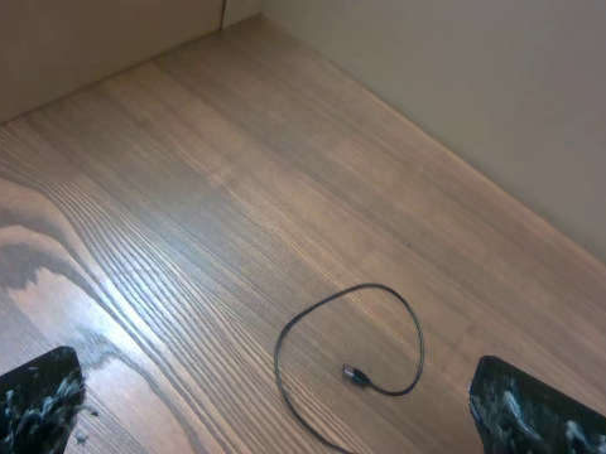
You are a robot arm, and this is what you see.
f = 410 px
Which one's further back, the spot at <184, 430> or the spot at <298, 107>?
Answer: spot at <298, 107>
how about the spot at <554, 86>, is it farther than 30 inches from the camera
Write 1 for yes and 0 for no.
Answer: 0
How far into the scene is the spot at <365, 44>, counting from the camera? [inches]
Answer: 29.0
When you look at this picture and think about how far things are from the camera, which would you say is nearer, the spot at <311, 357> or the spot at <578, 172>?
Answer: spot at <311, 357>
